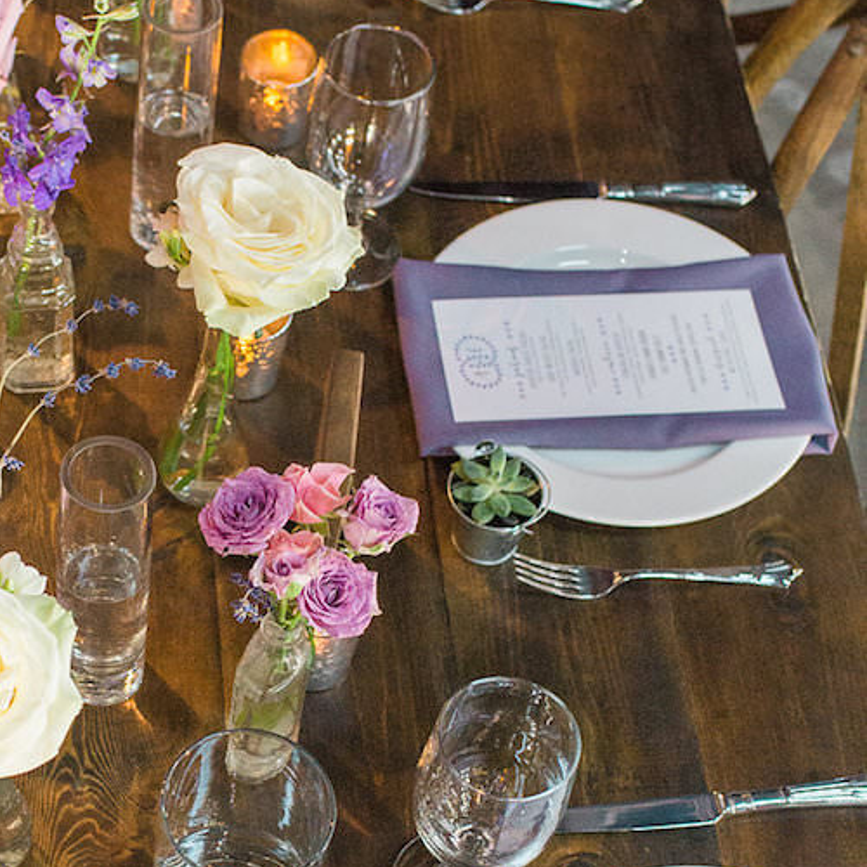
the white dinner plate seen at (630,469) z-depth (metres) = 1.89
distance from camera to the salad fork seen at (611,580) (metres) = 1.83
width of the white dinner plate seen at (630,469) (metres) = 0.23
